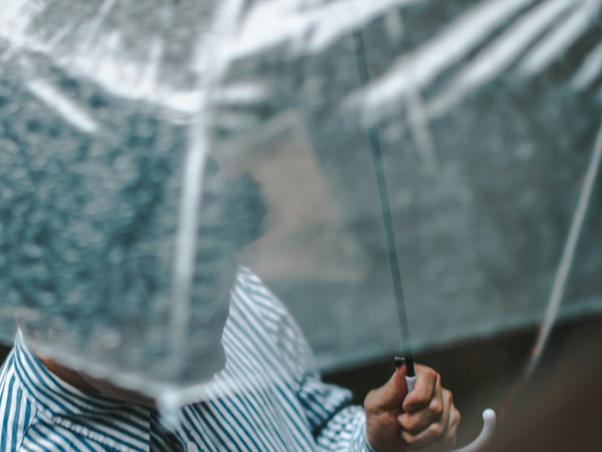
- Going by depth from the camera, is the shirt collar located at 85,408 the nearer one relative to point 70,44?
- nope
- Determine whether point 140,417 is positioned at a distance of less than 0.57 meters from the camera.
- nope
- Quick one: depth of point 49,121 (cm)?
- around 82.9 centimeters
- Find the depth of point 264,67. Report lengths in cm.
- around 80.4 centimeters
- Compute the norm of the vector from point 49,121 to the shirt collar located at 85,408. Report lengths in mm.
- around 406 millimeters
